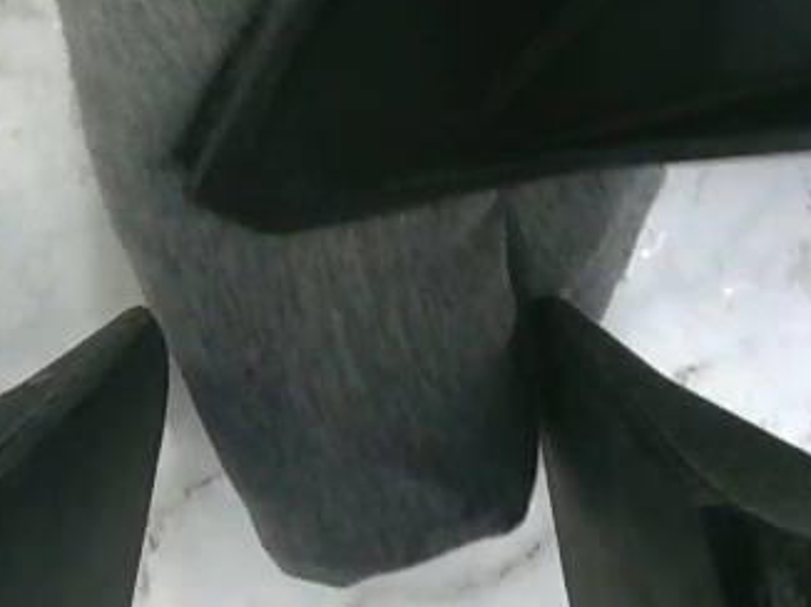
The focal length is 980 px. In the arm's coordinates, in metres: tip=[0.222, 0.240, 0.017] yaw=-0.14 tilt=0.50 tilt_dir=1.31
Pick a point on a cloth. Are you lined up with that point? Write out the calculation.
Cloth: pixel (344, 356)
Where the gripper would land: (347, 323)
Gap right in the image ≈ 0.000 m
Gap up in the image ≈ 0.008 m, ignoring height (the point only appears below the landing spot because of the viewpoint)
Image right, in the arm's axes = (cos(yaw), sin(yaw)) = (cos(-0.14), sin(-0.14)) = (0.990, -0.140)
Image up, in the arm's axes = (-sin(yaw), cos(yaw)) = (0.140, 0.990)
Move = gap right * image right + gap up * image up = 0.000 * (0.990, -0.140) + 0.008 * (0.140, 0.990) = (0.001, 0.008) m
Goal = tip + move = (0.222, 0.240) + (0.001, 0.008) = (0.223, 0.248) m
Length of the move = sqrt(0.001^2 + 0.008^2) = 0.008 m
Lined up (within 0.02 m)? 0.008 < 0.02, so yes
